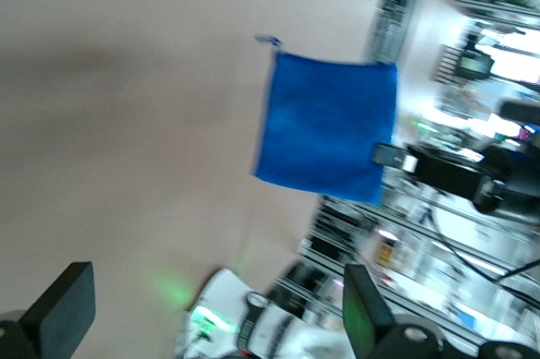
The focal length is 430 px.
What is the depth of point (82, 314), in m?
0.142
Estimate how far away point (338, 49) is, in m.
1.176
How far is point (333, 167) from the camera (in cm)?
44.3
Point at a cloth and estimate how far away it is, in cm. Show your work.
Pixel: (330, 110)
Edges: (316, 192), (338, 63)
Span in pixels = √((338 − 316)² + (192 − 63)²) = 131 px
Real span ≈ 13.9 cm
Depth = focal length × real span ÷ span in pixels = 430 × 13.9 ÷ 131 = 45.6 cm
